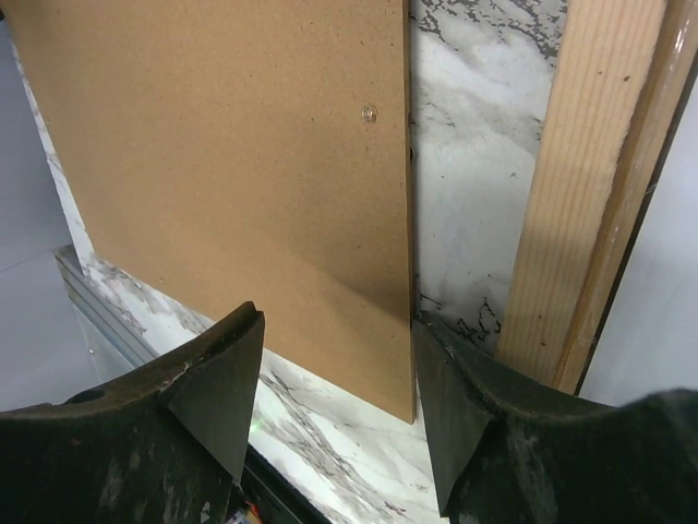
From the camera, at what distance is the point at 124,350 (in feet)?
1.420

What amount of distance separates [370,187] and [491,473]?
94mm

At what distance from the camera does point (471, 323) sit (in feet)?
0.449

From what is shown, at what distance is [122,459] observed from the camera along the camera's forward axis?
61 millimetres

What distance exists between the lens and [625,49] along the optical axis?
0.254ft

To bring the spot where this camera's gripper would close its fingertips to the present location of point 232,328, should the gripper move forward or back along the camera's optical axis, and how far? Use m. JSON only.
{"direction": "back", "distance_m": 0.026}

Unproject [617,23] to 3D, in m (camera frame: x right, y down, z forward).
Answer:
(0.048, -0.044, 0.077)

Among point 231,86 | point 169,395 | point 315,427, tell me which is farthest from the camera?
point 315,427

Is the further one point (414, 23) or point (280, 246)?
point (280, 246)

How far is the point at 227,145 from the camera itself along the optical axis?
0.178 metres

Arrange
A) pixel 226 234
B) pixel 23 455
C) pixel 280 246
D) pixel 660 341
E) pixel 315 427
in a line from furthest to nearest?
pixel 315 427, pixel 226 234, pixel 280 246, pixel 660 341, pixel 23 455

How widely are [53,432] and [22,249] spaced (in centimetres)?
48.1

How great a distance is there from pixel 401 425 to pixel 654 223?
12.9 centimetres

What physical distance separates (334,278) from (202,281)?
11.3 centimetres

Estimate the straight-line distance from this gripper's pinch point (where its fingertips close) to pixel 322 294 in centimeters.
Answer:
3.0

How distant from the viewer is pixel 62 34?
23.4 cm

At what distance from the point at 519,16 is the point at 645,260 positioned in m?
0.062

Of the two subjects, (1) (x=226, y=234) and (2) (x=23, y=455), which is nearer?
(2) (x=23, y=455)

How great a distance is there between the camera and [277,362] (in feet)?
0.764

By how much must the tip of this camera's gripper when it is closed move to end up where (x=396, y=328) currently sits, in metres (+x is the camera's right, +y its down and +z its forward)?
(0.022, 0.004, 0.009)

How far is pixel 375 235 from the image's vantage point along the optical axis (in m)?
0.144

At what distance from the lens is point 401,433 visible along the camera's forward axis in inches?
7.36

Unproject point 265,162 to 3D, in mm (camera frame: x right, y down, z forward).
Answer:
(-34, -40, 166)

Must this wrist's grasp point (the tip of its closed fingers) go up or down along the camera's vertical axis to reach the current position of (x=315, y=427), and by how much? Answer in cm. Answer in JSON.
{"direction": "down", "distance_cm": 7.0}

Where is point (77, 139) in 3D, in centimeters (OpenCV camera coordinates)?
(-18.4, -8.5, 28.4)

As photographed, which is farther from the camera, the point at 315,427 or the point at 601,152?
the point at 315,427
